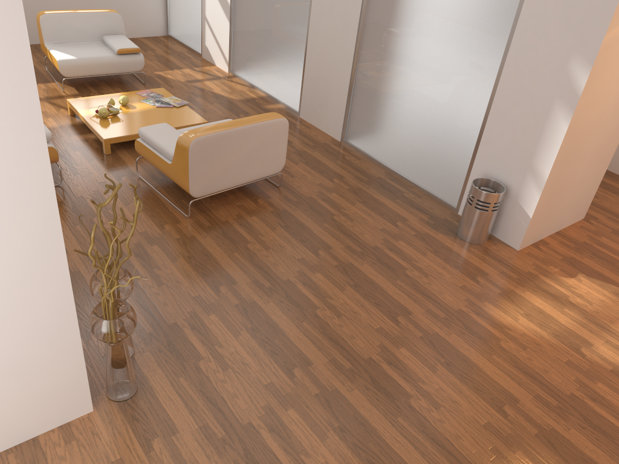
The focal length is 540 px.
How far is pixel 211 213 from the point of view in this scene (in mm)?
4093

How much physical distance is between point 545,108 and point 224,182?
7.65 ft

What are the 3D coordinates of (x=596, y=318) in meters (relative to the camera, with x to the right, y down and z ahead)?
(1.91, 0.57, 3.55)

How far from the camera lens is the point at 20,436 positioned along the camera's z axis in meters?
2.35

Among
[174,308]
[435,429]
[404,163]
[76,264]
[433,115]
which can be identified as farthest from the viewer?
[404,163]

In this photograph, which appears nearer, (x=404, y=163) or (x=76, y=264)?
(x=76, y=264)

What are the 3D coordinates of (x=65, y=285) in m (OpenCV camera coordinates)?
(-0.96, 0.21, 2.10)

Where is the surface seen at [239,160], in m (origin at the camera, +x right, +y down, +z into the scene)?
(-0.53, -0.54, 4.02)

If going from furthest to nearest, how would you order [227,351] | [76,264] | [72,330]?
1. [76,264]
2. [227,351]
3. [72,330]

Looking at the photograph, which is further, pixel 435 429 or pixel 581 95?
pixel 581 95

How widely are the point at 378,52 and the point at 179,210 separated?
7.41ft

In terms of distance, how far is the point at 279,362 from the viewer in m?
2.93

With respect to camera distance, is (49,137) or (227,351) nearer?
(227,351)

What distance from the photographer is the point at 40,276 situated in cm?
202

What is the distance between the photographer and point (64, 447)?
238 cm

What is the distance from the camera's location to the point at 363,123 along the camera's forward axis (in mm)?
5163

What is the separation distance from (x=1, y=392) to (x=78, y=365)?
0.99 ft

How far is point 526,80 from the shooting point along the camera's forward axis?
3716mm

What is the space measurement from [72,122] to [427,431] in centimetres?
431

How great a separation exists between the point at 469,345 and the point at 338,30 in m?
3.26

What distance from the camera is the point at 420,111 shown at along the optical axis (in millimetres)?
4565

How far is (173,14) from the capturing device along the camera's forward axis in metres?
7.70

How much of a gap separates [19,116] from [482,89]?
3.31 meters
